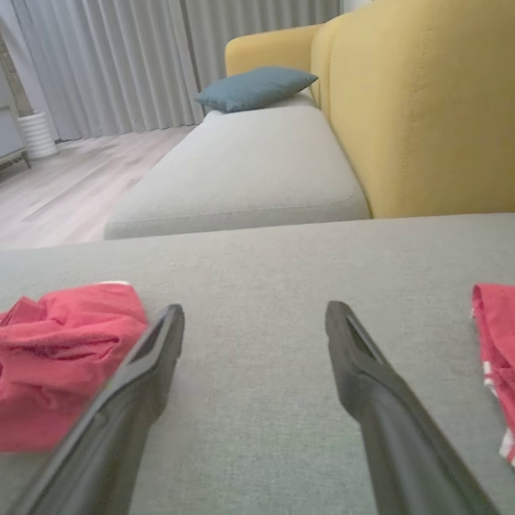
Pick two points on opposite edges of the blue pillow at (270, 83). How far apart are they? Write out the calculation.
True size ≈ 54.2 cm
Edge pixels: (203, 104), (308, 73)
Apparent size = √((308 - 203)² + (104 - 73)²) = 109 px
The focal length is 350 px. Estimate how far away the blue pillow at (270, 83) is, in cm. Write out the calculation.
Depth = focal length × true size / apparent size = 350 × 54.2 / 109 = 174.0 cm
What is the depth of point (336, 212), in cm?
67.7
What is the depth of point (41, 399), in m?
0.230
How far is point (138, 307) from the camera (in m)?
0.316
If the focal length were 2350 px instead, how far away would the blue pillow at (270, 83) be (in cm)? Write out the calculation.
Depth = focal length × true size / apparent size = 2350 × 54.2 / 109 = 1168.5 cm
